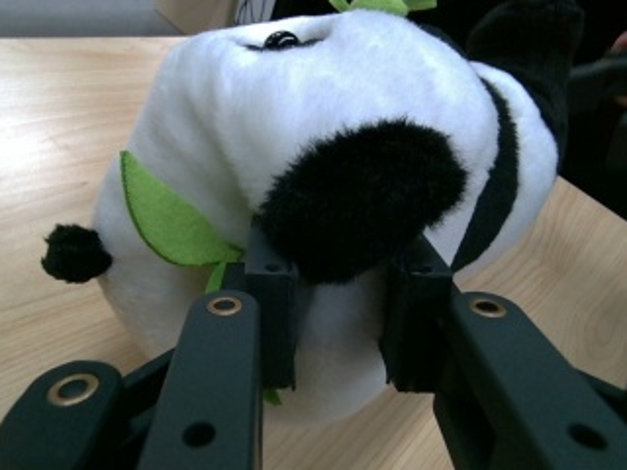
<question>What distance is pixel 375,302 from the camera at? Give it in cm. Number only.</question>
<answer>9.7</answer>
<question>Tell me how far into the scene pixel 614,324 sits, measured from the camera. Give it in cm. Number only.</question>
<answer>34.8</answer>
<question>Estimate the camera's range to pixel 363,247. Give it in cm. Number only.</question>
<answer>8.6</answer>
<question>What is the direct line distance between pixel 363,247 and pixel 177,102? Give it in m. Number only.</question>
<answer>0.060</answer>
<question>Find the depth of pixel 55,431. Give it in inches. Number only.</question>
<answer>2.0</answer>
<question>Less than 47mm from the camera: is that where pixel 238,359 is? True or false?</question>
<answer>false</answer>
